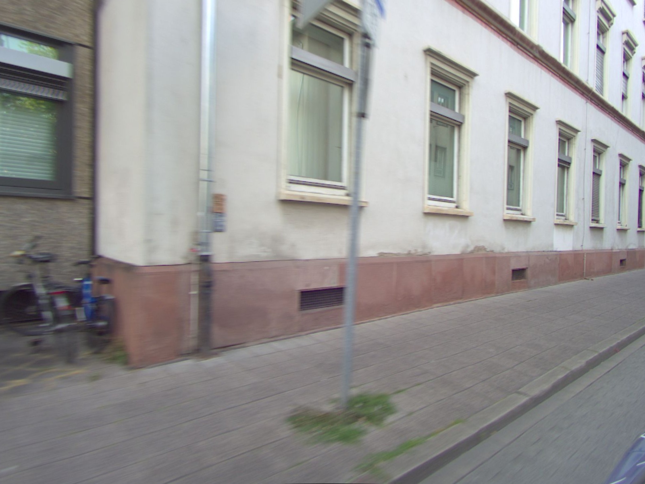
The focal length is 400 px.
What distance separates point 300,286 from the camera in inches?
202

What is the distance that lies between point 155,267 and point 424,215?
4.54 m

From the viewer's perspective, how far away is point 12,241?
491 cm

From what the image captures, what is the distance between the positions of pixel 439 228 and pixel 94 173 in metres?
5.55

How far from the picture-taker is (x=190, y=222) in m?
4.30

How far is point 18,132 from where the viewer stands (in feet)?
16.7

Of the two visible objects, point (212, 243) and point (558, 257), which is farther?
point (558, 257)

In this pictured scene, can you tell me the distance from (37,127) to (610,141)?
15.8 metres

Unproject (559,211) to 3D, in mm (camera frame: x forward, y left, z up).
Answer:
(10693, -6432, 799)

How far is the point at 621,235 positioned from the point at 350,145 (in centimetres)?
1391

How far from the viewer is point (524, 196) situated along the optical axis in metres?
9.78

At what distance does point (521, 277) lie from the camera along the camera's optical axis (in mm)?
9445

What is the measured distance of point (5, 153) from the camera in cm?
500

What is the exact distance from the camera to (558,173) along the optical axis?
1066 cm

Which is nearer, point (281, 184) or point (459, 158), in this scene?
point (281, 184)

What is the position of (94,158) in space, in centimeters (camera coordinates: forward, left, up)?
(564, 318, 112)

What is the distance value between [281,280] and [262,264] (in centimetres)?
33

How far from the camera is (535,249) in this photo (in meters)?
9.86

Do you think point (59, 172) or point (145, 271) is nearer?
point (145, 271)

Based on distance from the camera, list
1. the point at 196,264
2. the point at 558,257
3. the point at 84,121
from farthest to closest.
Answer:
the point at 558,257, the point at 84,121, the point at 196,264

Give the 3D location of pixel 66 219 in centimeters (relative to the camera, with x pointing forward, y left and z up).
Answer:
(525, 330, 28)

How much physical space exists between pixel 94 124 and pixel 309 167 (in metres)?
3.09

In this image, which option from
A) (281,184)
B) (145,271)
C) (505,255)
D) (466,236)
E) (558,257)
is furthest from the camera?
(558,257)
